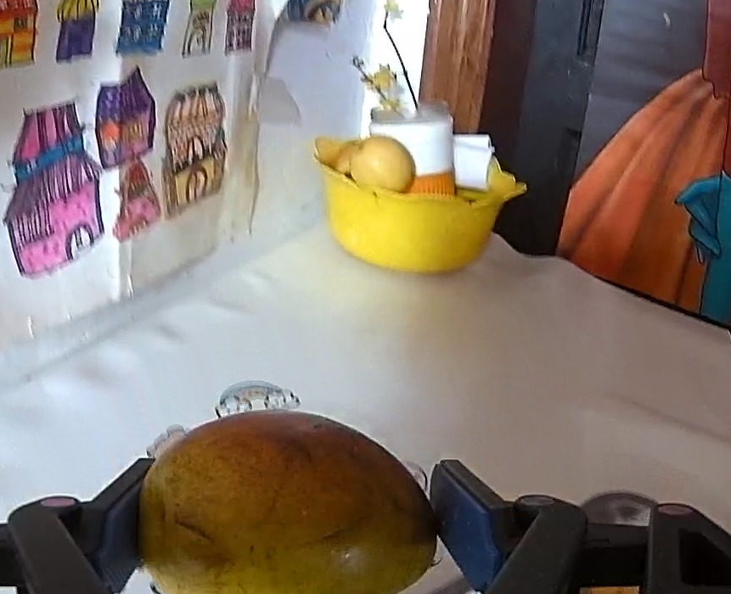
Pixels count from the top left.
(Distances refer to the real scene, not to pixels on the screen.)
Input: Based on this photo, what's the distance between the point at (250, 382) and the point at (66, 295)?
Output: 142 mm
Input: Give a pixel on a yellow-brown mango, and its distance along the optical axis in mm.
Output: (288, 526), 102 mm
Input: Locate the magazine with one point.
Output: I don't see the magazine anywhere in the frame.
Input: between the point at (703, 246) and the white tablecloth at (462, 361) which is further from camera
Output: the point at (703, 246)
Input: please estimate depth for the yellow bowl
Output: 572 mm
